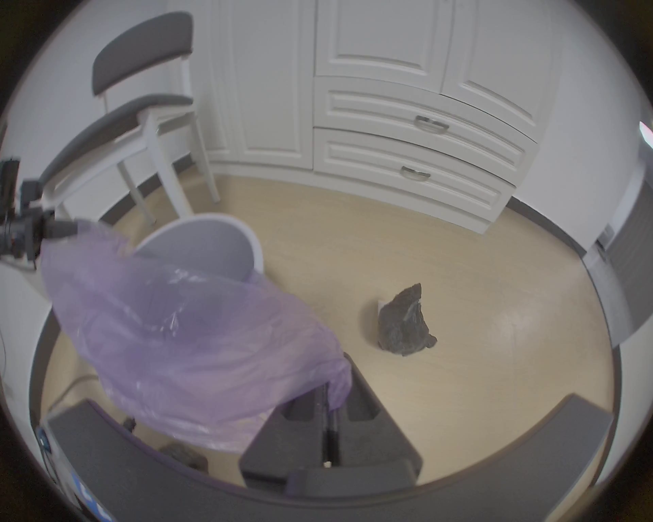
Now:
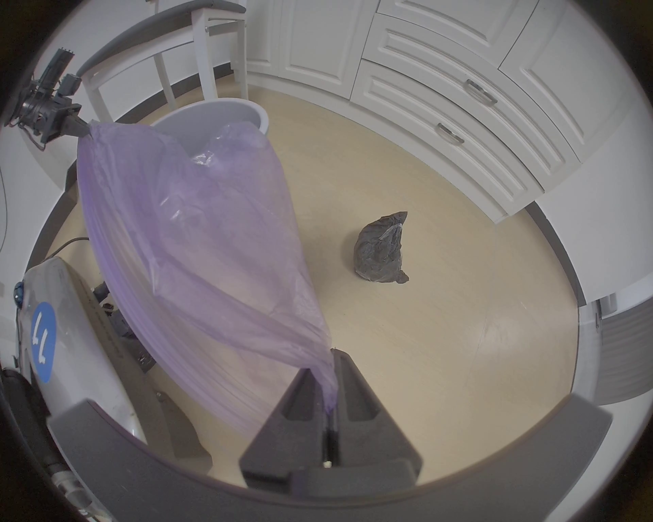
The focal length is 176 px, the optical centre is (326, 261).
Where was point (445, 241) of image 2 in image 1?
[448, 276]
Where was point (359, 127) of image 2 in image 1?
[330, 192]
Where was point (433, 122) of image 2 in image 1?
[396, 167]
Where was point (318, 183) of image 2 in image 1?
[313, 266]
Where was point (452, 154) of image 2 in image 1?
[422, 190]
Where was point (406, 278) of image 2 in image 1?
[435, 340]
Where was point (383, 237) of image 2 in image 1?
[406, 318]
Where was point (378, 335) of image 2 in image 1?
[423, 398]
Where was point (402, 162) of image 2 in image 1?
[380, 214]
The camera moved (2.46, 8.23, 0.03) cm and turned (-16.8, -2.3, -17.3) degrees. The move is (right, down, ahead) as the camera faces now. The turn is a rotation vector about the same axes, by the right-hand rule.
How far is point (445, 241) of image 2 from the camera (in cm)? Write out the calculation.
In image 1: (448, 276)
Lens distortion: too large to triangulate
Estimated depth ≈ 47.1 cm
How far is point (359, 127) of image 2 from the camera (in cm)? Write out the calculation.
In image 1: (330, 192)
Lens distortion: too large to triangulate
Estimated depth ≈ 62.0 cm
